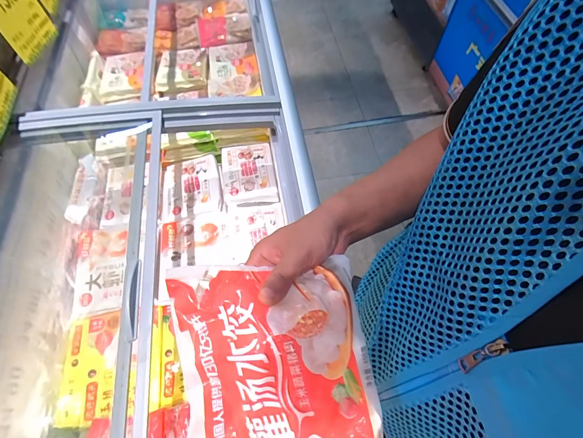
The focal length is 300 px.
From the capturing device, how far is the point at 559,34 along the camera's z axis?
0.194 meters

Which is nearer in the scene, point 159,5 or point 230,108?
point 230,108

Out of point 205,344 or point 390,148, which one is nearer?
point 205,344

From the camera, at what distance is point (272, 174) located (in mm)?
1030

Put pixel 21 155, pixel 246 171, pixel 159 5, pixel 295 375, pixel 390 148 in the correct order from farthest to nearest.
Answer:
pixel 390 148, pixel 159 5, pixel 246 171, pixel 21 155, pixel 295 375

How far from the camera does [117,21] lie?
4.408ft

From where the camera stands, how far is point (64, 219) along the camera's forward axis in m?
0.891

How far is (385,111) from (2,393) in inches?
80.93

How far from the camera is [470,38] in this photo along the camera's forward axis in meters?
1.594

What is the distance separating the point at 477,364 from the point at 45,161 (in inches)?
41.07

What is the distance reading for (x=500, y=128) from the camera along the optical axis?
0.223 meters

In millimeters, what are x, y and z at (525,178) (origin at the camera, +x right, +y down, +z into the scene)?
(147, -26, 191)

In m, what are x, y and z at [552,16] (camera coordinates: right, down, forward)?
(0.168, -0.130, 0.195)

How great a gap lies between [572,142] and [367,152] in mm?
1703

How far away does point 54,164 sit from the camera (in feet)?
2.837

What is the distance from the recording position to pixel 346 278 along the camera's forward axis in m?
0.303

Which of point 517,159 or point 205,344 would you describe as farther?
point 205,344

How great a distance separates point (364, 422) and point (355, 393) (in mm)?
25

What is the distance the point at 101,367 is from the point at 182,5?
4.871 feet

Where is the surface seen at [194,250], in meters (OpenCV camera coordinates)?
(-0.302, 0.096, 0.941)

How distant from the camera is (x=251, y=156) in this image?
1070 mm

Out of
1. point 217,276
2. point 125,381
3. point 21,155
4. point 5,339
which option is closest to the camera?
point 217,276

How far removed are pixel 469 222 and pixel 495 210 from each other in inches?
1.03
